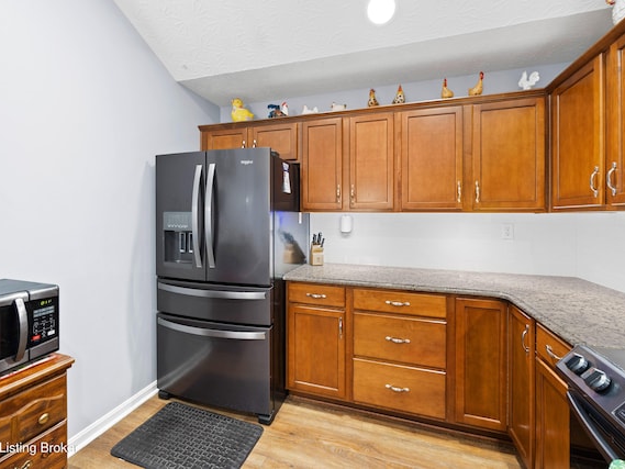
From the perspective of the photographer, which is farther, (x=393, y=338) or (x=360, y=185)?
(x=360, y=185)

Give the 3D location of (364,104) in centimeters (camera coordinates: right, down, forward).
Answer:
(44, -112, 267)

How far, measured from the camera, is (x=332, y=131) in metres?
2.43

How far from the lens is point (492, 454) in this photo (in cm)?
180

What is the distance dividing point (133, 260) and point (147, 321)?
0.48 meters

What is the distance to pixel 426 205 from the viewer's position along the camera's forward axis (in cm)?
226

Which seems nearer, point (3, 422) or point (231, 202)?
point (3, 422)

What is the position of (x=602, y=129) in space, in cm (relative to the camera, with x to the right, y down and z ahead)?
(137, -50, 149)

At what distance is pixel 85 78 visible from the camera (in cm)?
180

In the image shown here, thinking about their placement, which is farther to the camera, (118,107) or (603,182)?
(118,107)

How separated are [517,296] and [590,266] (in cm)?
80

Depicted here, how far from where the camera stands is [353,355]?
2.10m

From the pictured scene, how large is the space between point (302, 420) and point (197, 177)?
179cm

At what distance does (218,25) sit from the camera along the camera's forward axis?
2.08m

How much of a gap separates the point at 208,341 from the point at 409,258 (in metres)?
1.67

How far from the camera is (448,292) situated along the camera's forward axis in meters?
1.90

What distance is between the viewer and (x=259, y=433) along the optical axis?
193 centimetres

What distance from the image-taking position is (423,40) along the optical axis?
197 cm

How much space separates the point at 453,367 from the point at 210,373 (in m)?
1.59

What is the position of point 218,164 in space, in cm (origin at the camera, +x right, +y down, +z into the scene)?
(-64, -47, 207)

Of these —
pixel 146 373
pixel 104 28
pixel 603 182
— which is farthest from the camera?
pixel 146 373

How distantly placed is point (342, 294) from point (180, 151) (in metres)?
1.78

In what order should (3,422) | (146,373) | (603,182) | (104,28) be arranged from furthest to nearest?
(146,373) → (104,28) → (603,182) → (3,422)
